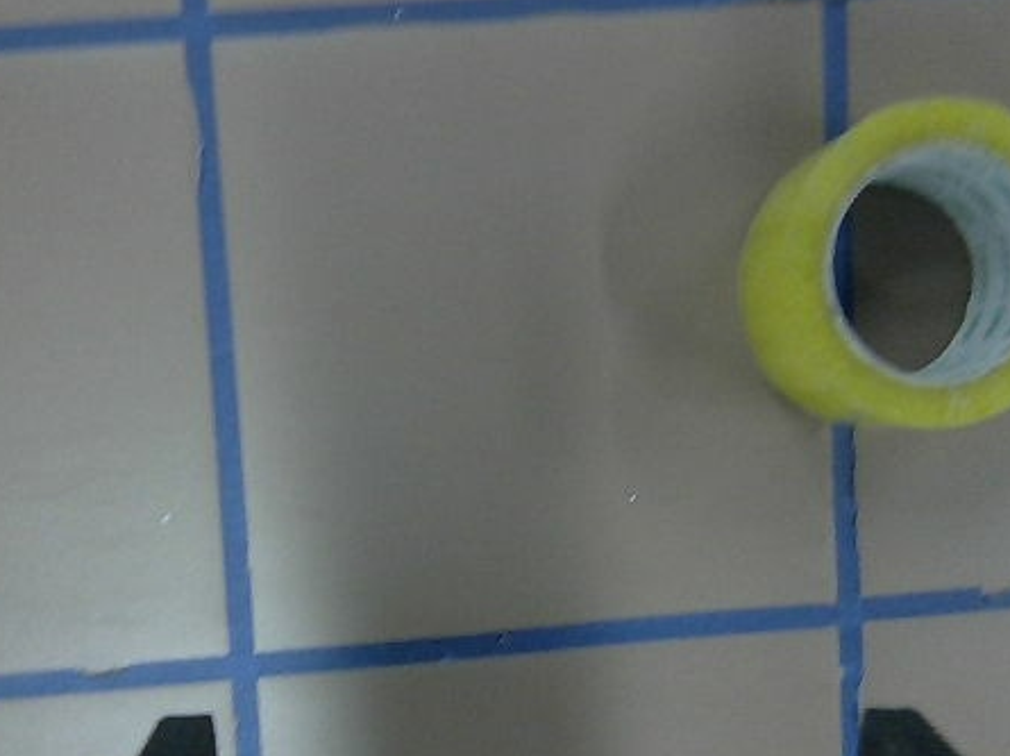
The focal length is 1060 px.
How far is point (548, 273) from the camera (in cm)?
40.8
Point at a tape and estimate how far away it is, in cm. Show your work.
Location: (972, 157)
Opposite edges: (918, 101), (918, 427)
Apparent size = 427 - 101 = 326 px
True size ≈ 11.2 cm
Depth = focal length · true size / apparent size = 1060 · 11.2 / 326 = 36.4 cm
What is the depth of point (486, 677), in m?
0.42
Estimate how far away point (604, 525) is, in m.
0.42
